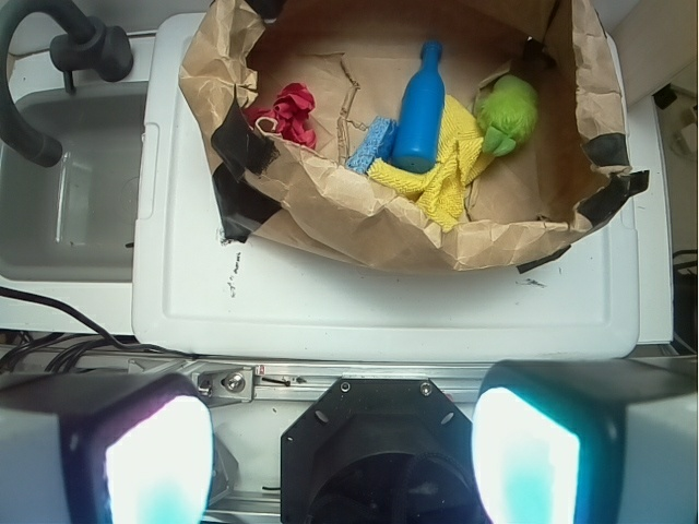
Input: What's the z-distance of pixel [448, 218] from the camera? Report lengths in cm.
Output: 27.5 centimeters
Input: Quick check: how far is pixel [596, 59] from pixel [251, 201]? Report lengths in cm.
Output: 21.3 centimeters
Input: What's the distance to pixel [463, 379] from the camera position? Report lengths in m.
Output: 0.277 meters
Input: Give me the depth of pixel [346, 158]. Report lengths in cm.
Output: 28.9 centimeters
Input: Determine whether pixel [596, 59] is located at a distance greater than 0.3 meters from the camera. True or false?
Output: False
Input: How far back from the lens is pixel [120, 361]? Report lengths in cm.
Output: 30.2 centimeters
